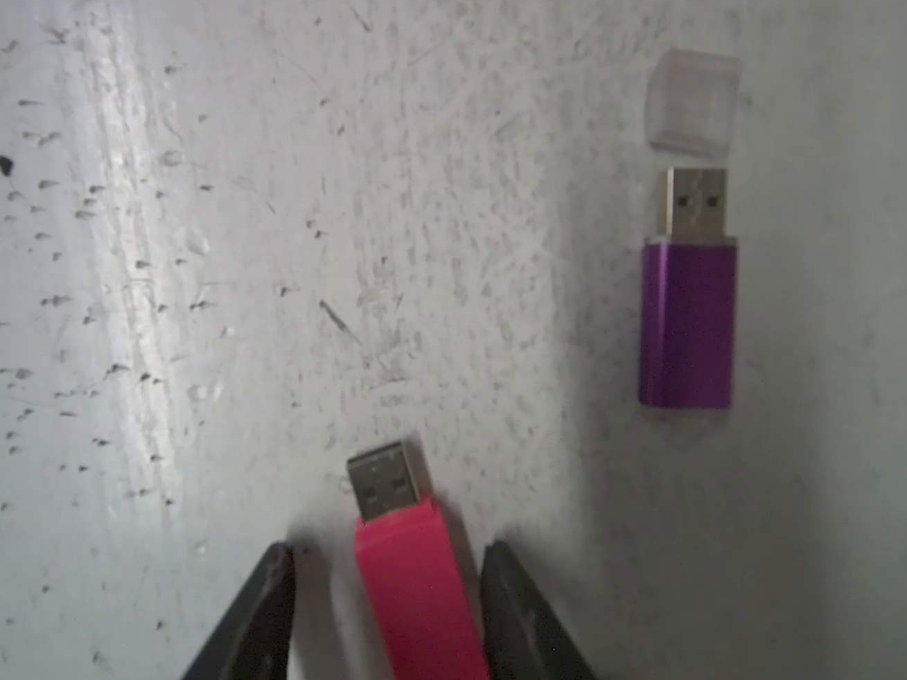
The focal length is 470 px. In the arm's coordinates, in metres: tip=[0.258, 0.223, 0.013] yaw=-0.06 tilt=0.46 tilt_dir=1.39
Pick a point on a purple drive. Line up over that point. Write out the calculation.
Purple drive: pixel (687, 322)
Where the gripper would land: (392, 568)
Gap right in the image ≈ 0.057 m
Gap up in the image ≈ 0.048 m
Image right, in the arm's axes = (cos(yaw), sin(yaw)) = (cos(-0.06), sin(-0.06)) = (0.998, -0.060)
Image up, in the arm's axes = (-sin(yaw), cos(yaw)) = (0.060, 0.998)
Move = gap right · image right + gap up · image up = 0.057 · (0.998, -0.060) + 0.048 · (0.060, 0.998) = (0.060, 0.044) m
New position = tip + move = (0.258, 0.223) + (0.060, 0.044) = (0.318, 0.267) m
Length of the move = √(0.060² + 0.044²) = 0.074 m
Lined up before the move (within 0.02 m)? 0.074 ≥ 0.02, so no
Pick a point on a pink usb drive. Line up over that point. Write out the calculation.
Pink usb drive: pixel (413, 582)
Where the gripper would land: (392, 568)
Gap right in the image ≈ 0.004 m
Gap up in the image ≈ 0.000 m
Image right, in the arm's axes = (cos(yaw), sin(yaw)) = (cos(-0.06), sin(-0.06)) = (0.998, -0.060)
Image up, in the arm's axes = (-sin(yaw), cos(yaw)) = (0.060, 0.998)
Move = gap right · image right + gap up · image up = 0.004 · (0.998, -0.060) + 0.000 · (0.060, 0.998) = (0.004, 0.000) m
New position = tip + move = (0.258, 0.223) + (0.004, 0.000) = (0.262, 0.223) m
Length of the move = √(0.004² + 0.000²) = 0.004 m
Lined up before the move (within 0.02 m)? 0.004 < 0.02, so yes
